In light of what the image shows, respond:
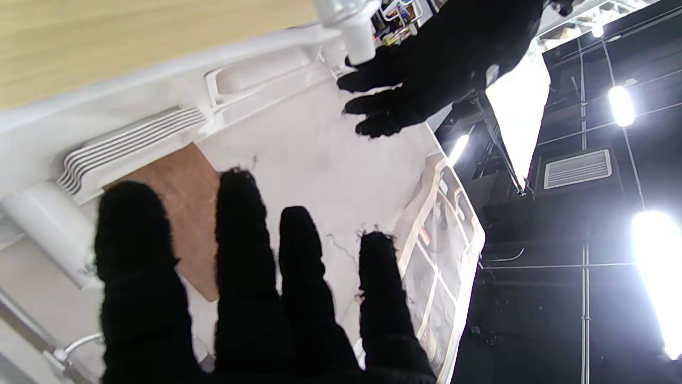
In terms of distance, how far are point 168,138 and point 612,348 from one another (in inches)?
129.43

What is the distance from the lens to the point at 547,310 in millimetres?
2799

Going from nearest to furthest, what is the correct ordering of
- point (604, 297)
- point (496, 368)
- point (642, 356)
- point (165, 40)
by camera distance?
point (165, 40)
point (642, 356)
point (604, 297)
point (496, 368)

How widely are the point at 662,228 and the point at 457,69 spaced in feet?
9.047

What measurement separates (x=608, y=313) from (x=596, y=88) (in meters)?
3.448

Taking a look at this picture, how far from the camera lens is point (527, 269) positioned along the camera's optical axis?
3.017 m

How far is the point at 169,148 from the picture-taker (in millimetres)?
509

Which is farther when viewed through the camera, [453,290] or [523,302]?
[523,302]

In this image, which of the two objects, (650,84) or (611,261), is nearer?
(611,261)

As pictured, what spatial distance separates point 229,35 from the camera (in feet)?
1.894

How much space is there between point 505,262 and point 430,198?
2.808 metres

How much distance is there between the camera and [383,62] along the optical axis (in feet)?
0.979

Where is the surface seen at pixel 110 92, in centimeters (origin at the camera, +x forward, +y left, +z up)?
(46.2, 35.5, 16.7)

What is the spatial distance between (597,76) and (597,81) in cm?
13.7

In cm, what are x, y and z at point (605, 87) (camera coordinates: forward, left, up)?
(405.1, -387.0, 155.2)

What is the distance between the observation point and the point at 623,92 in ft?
11.673

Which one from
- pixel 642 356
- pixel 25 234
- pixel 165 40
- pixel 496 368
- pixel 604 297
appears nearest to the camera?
pixel 25 234

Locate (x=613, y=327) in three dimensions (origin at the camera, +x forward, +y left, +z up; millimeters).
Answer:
(2304, -2275, -1055)

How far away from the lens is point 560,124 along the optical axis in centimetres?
411.3

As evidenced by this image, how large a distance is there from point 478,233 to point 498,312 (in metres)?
2.374

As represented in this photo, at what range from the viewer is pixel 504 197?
138.49 inches

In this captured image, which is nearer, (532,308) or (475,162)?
(532,308)

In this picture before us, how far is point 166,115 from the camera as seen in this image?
518 mm
